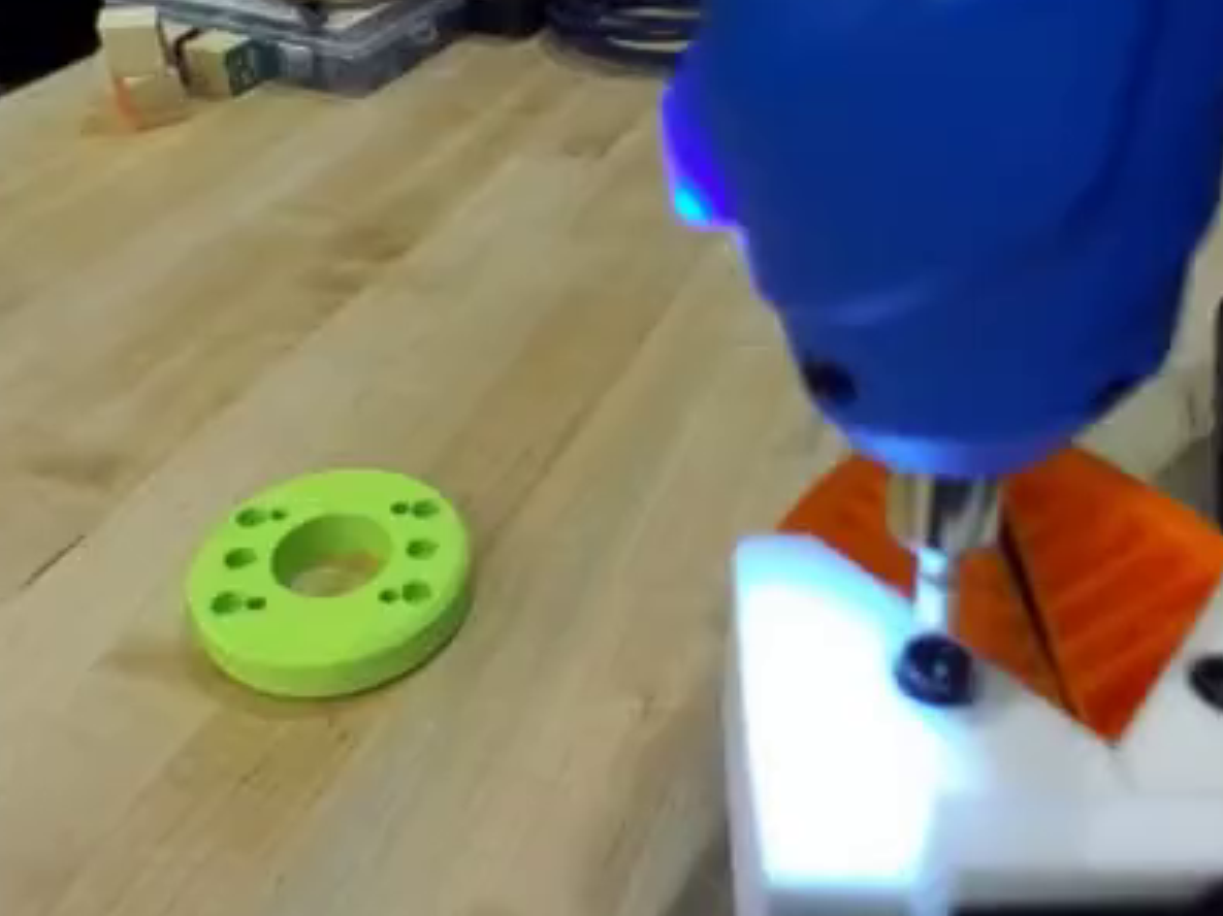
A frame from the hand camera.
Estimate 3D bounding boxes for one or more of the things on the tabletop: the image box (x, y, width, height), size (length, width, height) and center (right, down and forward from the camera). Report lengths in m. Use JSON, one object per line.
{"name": "lime green plastic disc", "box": [186, 470, 285, 229], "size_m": [0.083, 0.080, 0.021], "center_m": [-0.089, 0.042, 0.376]}

